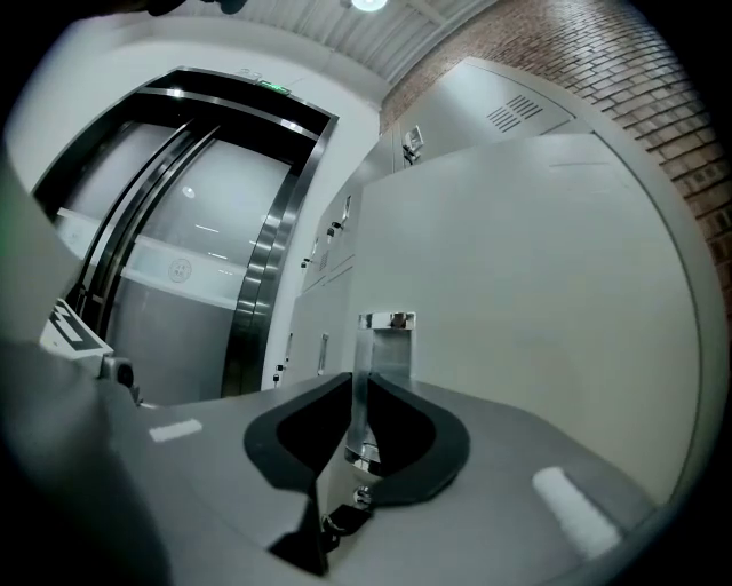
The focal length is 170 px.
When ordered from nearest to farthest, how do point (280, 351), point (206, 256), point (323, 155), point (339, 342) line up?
point (339, 342) → point (280, 351) → point (206, 256) → point (323, 155)

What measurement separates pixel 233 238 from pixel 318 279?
67.2 cm

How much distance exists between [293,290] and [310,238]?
0.288 m

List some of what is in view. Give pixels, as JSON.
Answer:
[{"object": "handle", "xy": [361, 395]}]

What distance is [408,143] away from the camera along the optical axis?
316 millimetres

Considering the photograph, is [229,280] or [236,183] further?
[236,183]

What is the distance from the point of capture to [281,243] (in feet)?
2.469

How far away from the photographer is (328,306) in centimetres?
43.2

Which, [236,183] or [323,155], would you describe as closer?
[236,183]

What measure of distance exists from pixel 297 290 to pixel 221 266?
0.464 m

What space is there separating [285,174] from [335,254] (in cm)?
107.6

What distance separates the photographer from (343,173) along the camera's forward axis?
112.5cm

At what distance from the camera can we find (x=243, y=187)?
0.880 metres

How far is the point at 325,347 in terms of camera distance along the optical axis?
0.384 meters

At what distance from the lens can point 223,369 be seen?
25.23 inches

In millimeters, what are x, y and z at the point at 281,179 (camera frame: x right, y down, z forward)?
(-598, -802, 1049)

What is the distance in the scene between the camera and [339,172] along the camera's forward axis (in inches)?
43.43

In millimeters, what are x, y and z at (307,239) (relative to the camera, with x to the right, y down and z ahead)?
(-293, -256, 830)
